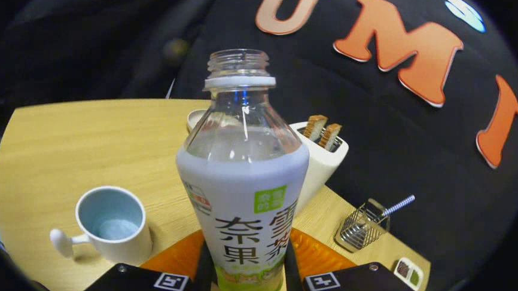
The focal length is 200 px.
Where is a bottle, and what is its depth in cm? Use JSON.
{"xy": [243, 153], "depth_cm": 7.0}
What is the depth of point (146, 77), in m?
0.779
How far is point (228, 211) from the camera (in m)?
0.073
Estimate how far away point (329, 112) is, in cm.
47.2
